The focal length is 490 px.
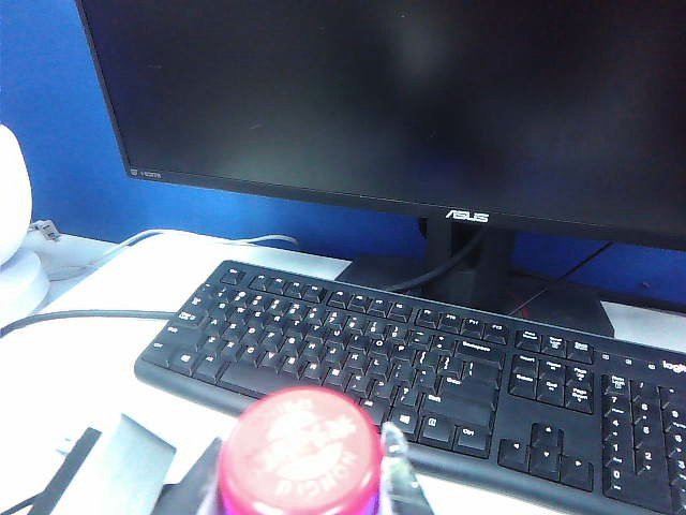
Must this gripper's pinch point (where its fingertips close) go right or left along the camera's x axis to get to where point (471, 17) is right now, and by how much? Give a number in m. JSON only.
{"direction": "right", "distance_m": 0.080}

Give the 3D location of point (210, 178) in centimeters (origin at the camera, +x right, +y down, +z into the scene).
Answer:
(-12.0, -6.7, 42.1)

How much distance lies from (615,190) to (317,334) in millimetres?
246

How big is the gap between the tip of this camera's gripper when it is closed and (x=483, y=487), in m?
0.270

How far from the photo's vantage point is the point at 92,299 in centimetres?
51.0

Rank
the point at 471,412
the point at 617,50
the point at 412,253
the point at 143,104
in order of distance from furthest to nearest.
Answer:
1. the point at 412,253
2. the point at 143,104
3. the point at 471,412
4. the point at 617,50

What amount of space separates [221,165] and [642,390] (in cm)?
36.6

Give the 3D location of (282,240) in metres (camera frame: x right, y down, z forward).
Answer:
(-0.083, -0.019, 0.605)

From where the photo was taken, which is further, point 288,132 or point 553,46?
point 288,132

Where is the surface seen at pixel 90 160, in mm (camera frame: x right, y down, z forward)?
(-348, -128, 658)

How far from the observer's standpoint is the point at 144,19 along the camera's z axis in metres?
0.357

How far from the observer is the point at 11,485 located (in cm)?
33.0

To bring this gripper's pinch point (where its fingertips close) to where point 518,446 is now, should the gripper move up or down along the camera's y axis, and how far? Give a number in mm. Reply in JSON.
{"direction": "down", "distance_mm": 90}

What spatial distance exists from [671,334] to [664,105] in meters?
0.266

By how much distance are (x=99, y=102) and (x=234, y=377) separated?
41.8cm

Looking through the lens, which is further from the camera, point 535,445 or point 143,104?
point 143,104

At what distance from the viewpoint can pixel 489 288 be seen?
0.432 meters

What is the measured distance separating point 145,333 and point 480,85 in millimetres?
366

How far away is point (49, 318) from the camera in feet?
1.576

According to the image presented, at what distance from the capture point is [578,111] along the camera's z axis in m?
0.293

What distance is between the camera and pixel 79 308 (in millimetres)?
499

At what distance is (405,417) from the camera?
34.6 centimetres

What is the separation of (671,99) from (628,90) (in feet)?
0.076

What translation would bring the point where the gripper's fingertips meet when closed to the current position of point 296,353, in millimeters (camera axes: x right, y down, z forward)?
(-34, 42, 302)

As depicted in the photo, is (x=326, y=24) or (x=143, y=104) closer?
(x=326, y=24)

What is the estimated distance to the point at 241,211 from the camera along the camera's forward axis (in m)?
0.611

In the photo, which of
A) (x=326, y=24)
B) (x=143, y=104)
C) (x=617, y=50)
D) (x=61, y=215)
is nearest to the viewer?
(x=617, y=50)
